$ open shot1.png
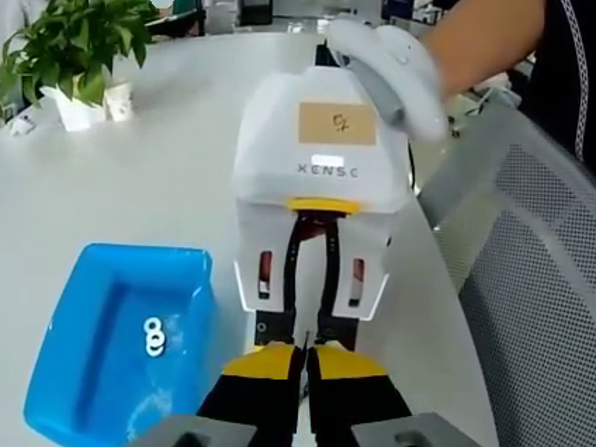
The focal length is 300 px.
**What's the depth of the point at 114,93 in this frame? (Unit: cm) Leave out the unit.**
46.6

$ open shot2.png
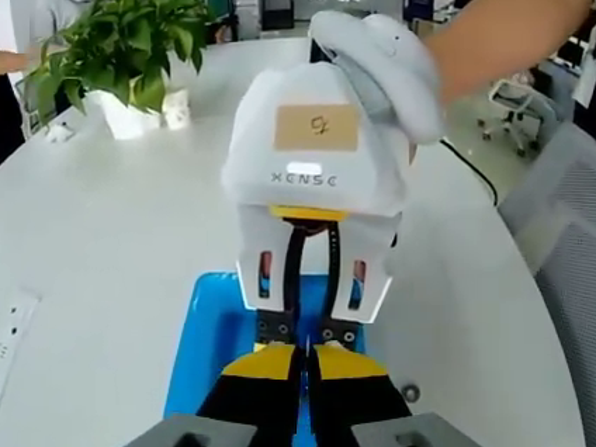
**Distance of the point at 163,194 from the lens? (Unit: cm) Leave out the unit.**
38.0

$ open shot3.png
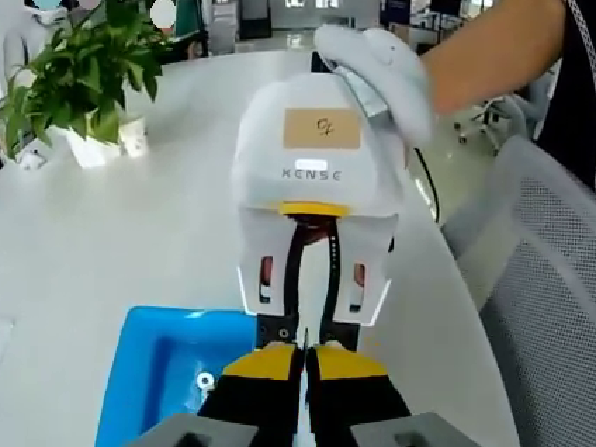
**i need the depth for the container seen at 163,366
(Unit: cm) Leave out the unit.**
23.3

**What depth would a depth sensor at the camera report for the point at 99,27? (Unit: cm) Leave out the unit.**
37.6

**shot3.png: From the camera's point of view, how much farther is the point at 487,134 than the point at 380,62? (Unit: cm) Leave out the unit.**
206.7

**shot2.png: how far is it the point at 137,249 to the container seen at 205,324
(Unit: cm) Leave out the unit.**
15.5

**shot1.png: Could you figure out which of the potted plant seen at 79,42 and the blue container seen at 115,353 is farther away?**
potted plant

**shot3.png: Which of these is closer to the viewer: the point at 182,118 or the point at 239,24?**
point at 182,118

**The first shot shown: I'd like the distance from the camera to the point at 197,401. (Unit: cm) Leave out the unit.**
17.3

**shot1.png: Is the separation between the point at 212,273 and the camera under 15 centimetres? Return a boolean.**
False

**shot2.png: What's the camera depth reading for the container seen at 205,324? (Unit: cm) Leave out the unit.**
21.3

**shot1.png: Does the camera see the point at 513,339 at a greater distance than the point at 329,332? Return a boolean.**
True

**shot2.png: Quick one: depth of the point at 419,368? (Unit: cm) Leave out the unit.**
20.4

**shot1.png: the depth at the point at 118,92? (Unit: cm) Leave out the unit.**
46.9

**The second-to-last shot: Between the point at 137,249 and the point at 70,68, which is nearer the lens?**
point at 137,249

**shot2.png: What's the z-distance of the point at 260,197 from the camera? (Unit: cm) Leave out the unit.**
9.6

